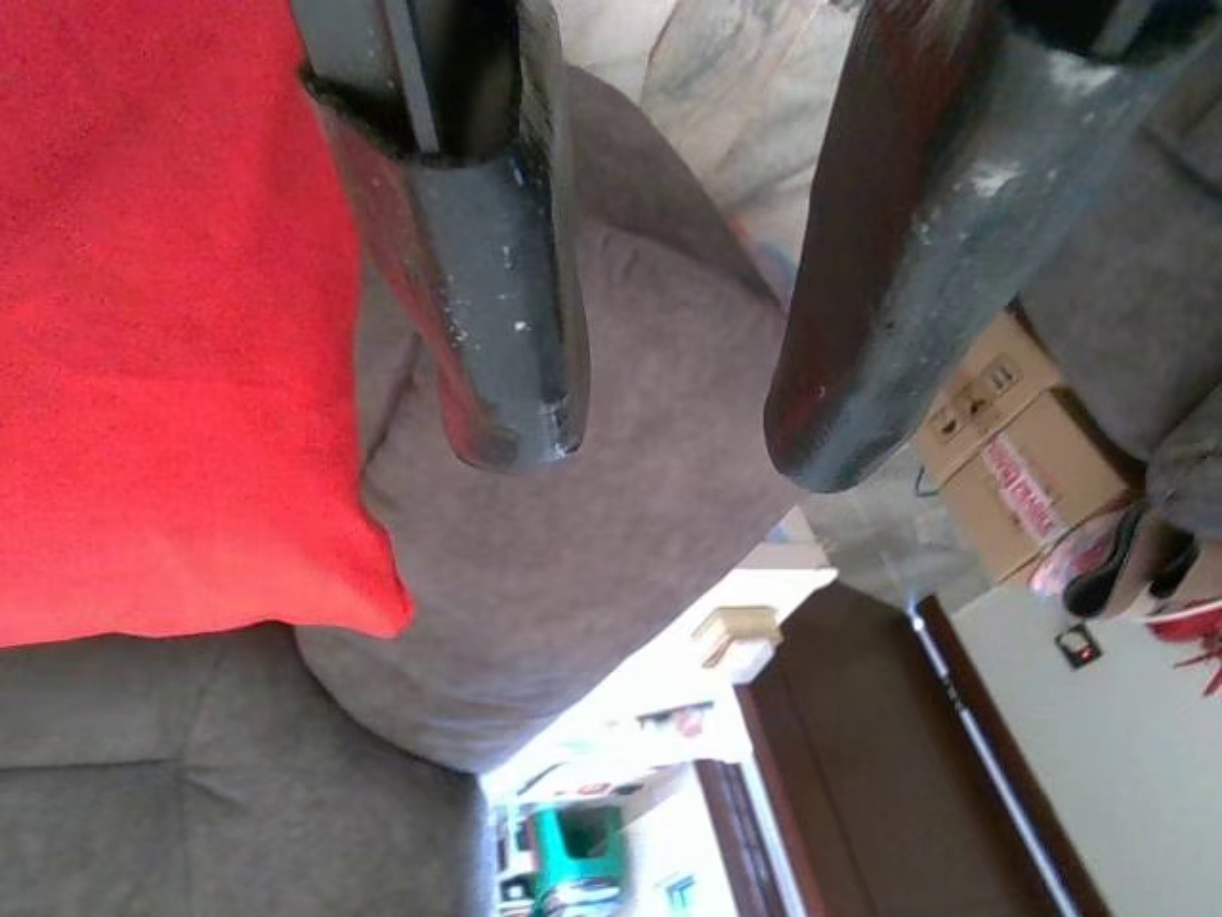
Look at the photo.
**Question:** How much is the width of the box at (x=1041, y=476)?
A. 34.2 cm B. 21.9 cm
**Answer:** B.

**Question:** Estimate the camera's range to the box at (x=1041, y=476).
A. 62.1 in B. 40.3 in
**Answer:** B.

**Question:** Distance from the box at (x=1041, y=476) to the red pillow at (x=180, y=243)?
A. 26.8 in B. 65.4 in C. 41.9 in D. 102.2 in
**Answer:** C.

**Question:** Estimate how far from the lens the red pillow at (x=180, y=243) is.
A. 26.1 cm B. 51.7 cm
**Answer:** A.

